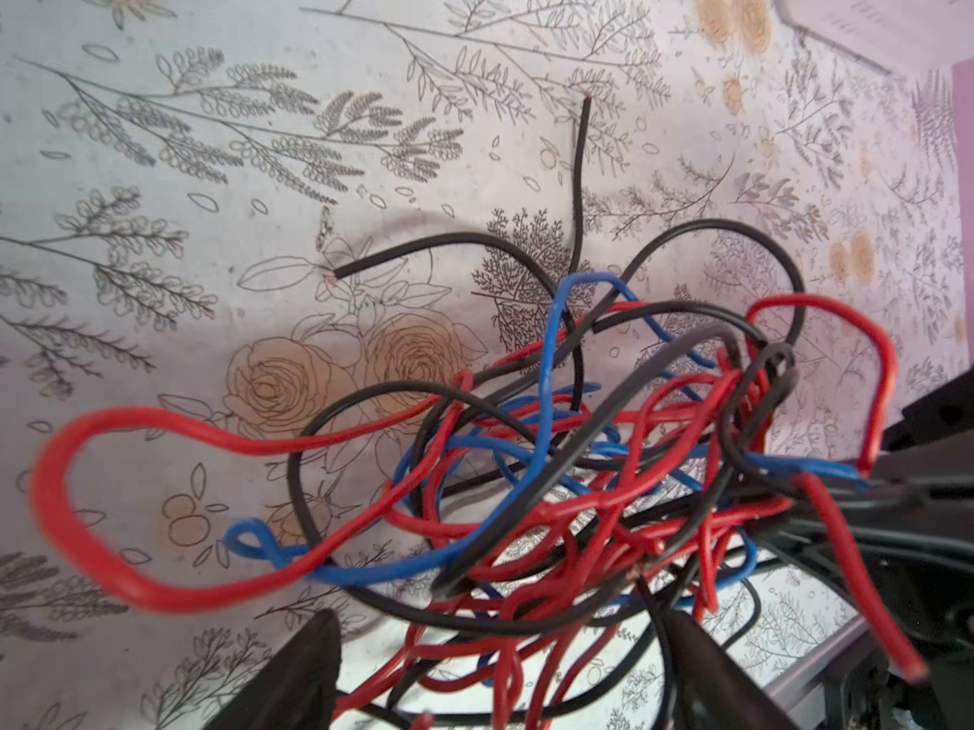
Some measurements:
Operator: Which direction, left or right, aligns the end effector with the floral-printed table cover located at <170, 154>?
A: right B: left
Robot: B
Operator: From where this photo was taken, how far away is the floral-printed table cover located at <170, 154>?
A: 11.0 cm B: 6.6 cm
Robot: A
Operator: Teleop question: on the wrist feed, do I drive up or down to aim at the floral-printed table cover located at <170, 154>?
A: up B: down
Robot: A
